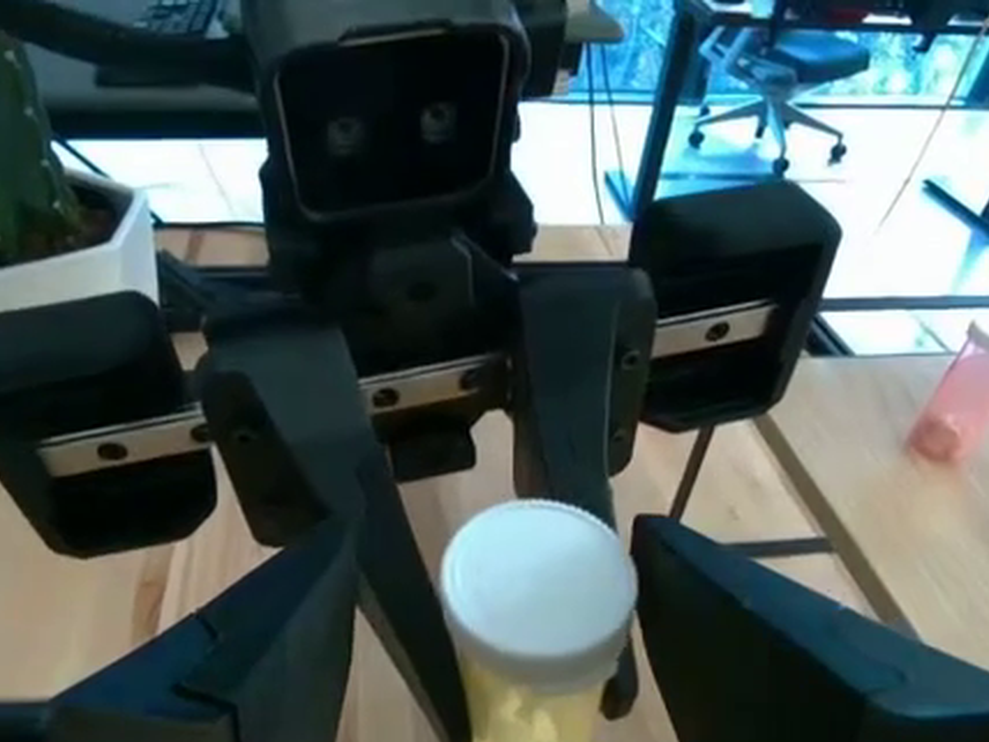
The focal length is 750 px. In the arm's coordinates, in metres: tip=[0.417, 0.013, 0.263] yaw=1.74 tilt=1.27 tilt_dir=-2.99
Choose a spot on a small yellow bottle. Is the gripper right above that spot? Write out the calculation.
Small yellow bottle: pixel (537, 567)
Where the gripper would land: (507, 543)
Offset right in the image ≈ 0.003 m
Offset up in the image ≈ -0.009 m
Image right, in the arm's axes = (cos(yaw), sin(yaw)) = (cos(1.74), sin(1.74)) = (-0.168, 0.986)
Image up, in the arm's axes = (-sin(yaw), cos(yaw)) = (-0.986, -0.168)
Move = offset right × image right + offset up × image up = 0.003 × (-0.168, 0.986) + (-0.009) × (-0.986, -0.168) = (0.008, 0.004) m
Target = tip + move = (0.417, 0.013) + (0.008, 0.004) = (0.425, 0.017) m
Distance to move = √(0.008² + 0.004²) = 0.009 m
Lined up (within 0.02 m)? 0.009 < 0.02, so yes
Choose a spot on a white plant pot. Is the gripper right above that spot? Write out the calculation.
White plant pot: pixel (114, 266)
Where the gripper would land: (507, 543)
Offset right in the image ≈ -0.196 m
Offset up in the image ≈ 0.333 m
Image right, in the arm's axes = (cos(yaw), sin(yaw)) = (cos(1.74), sin(1.74)) = (-0.168, 0.986)
Image up, in the arm's axes = (-sin(yaw), cos(yaw)) = (-0.986, -0.168)
Move = offset right × image right + offset up × image up = -0.196 × (-0.168, 0.986) + 0.333 × (-0.986, -0.168) = (-0.295, -0.249) m
Target = tip + move = (0.417, 0.013) + (-0.295, -0.249) = (0.122, -0.236) m
Distance to move = √((-0.295)² + (-0.249)²) = 0.386 m
Lined up (within 0.02 m)? 0.386 ≥ 0.02, so no
